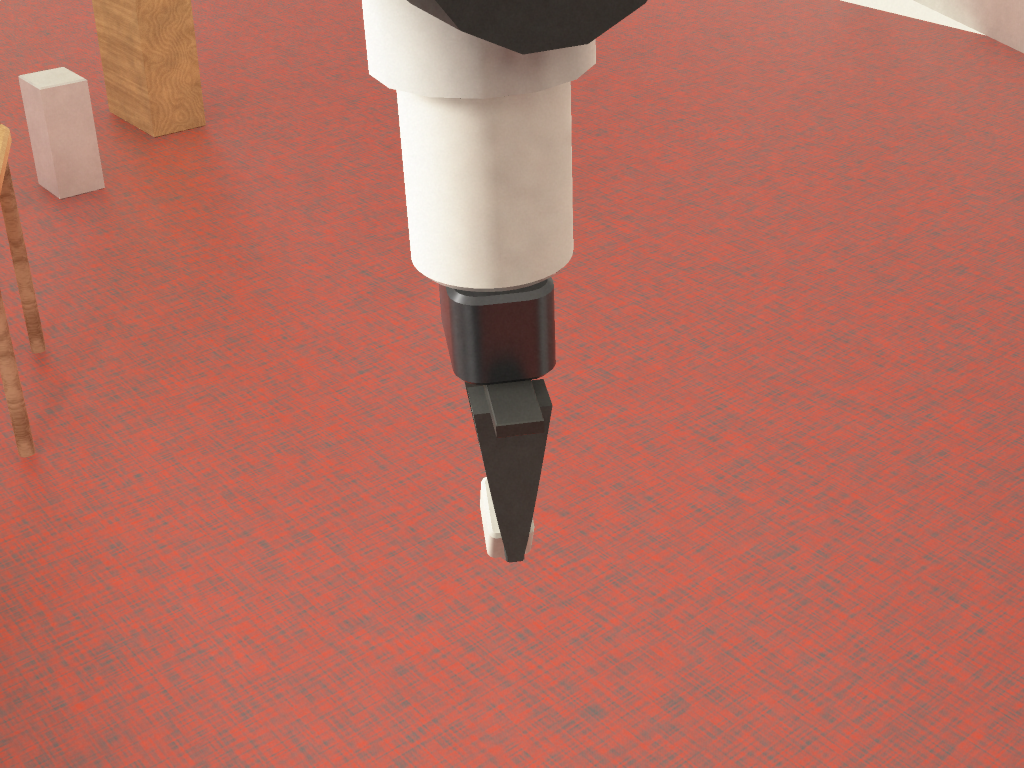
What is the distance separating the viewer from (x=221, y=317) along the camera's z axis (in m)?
2.687

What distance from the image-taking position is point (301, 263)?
2.914m

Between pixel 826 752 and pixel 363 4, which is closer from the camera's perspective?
pixel 363 4

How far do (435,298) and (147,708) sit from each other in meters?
1.252

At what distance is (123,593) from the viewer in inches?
75.71

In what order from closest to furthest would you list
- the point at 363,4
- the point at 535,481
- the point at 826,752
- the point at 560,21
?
the point at 560,21 → the point at 363,4 → the point at 535,481 → the point at 826,752

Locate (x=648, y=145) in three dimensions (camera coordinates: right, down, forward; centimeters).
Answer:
(37.5, -65.6, 357.9)

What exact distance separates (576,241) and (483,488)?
2.501 meters

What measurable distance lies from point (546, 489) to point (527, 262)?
1702mm

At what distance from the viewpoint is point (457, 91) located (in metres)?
0.426

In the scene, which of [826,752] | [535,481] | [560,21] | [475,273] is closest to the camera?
[560,21]

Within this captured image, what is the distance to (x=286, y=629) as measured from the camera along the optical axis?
6.087 ft

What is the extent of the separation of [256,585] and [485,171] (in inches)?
62.28

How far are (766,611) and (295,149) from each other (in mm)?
2141

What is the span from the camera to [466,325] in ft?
1.568

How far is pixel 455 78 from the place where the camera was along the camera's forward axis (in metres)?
0.424

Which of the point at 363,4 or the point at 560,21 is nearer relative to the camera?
the point at 560,21

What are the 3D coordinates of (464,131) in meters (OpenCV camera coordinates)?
(-0.016, -0.086, 0.442)

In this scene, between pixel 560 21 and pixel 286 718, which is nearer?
pixel 560 21

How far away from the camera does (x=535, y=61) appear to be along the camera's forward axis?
423 mm

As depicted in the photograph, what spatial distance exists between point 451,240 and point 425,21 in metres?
0.082

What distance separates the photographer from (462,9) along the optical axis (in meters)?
0.385

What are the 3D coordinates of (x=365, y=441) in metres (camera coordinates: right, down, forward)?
(-0.257, 0.101, 2.282)
